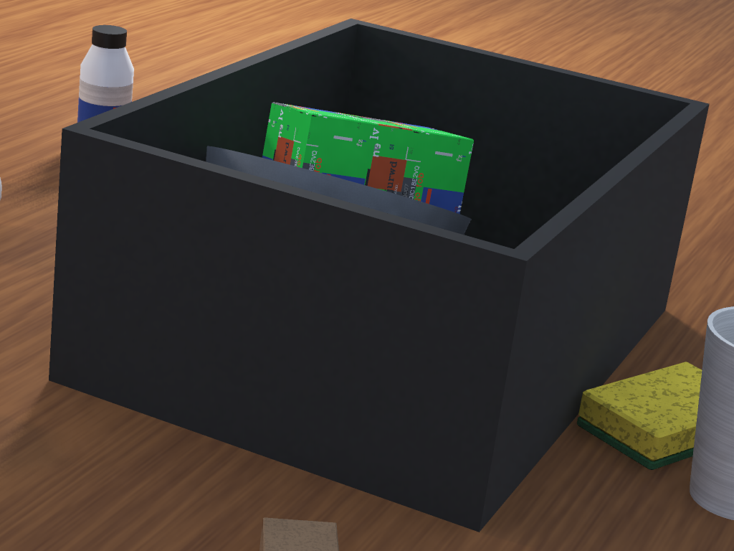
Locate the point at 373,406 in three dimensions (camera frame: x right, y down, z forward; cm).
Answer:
(0.4, 7.6, 93.6)

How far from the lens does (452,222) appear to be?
103.6 centimetres

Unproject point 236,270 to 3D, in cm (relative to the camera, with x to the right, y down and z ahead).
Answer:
(-7.7, -0.3, 94.8)

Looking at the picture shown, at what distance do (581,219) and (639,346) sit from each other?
0.28 metres

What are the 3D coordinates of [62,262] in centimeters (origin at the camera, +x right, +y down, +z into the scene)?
(-18.9, -0.8, 100.2)

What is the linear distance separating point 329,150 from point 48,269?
0.932ft

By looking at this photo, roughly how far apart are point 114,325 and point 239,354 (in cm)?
8.9

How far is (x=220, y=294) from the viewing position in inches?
37.73

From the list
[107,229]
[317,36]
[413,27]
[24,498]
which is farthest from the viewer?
[413,27]

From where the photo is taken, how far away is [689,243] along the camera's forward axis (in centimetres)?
142.0

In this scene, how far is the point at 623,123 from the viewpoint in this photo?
122.8cm

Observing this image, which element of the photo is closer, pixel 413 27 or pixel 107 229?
pixel 107 229

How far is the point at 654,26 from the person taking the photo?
86.12 inches

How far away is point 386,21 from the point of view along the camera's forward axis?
6.651 feet

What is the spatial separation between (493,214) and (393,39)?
16.0cm

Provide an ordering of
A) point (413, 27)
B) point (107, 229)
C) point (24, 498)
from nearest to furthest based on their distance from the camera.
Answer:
point (24, 498), point (107, 229), point (413, 27)

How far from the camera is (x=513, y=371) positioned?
2.963 feet

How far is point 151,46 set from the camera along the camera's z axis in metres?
1.79

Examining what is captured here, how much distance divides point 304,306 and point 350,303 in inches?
1.21

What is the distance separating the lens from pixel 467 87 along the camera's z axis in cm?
127.4

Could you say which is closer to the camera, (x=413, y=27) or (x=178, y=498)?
(x=178, y=498)

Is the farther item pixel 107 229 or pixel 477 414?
pixel 107 229

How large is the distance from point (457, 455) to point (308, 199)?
0.17 meters
